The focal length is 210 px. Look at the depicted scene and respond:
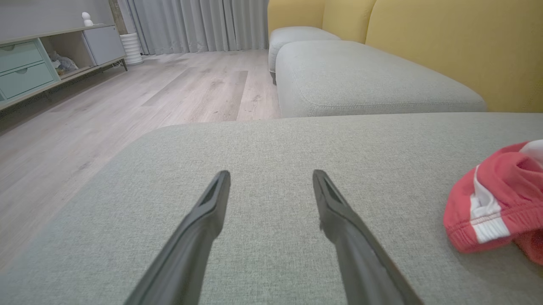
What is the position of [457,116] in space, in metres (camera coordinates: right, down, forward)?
(0.356, -0.088, 0.386)

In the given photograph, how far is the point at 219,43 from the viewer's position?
324.6 centimetres

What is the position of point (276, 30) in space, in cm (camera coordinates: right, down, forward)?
(4.7, -141.9, 221.1)

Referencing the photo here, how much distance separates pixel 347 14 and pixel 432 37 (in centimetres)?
104.0

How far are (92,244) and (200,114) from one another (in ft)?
4.039

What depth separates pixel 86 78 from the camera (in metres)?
2.225

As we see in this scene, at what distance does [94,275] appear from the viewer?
0.173 meters

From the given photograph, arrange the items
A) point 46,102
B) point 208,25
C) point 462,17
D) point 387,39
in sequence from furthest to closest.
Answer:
point 208,25 → point 46,102 → point 387,39 → point 462,17

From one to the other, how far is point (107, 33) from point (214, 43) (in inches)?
60.09

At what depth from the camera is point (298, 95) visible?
2.116 ft

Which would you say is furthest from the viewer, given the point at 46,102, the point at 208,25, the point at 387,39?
the point at 208,25

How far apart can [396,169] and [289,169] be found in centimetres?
13.0

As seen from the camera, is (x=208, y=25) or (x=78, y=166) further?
(x=208, y=25)

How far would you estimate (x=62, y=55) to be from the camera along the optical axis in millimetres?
1861

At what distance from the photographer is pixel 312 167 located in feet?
0.870

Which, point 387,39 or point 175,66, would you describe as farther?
point 175,66

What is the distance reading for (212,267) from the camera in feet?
0.564

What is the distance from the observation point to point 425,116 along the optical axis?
1.272 feet

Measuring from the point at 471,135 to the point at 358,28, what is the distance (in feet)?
4.847

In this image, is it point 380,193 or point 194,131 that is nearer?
point 380,193

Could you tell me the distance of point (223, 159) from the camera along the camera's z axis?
0.293m

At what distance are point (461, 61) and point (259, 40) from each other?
3138mm

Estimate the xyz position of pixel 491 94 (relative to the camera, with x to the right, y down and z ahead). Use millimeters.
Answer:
(668, -205, 596)
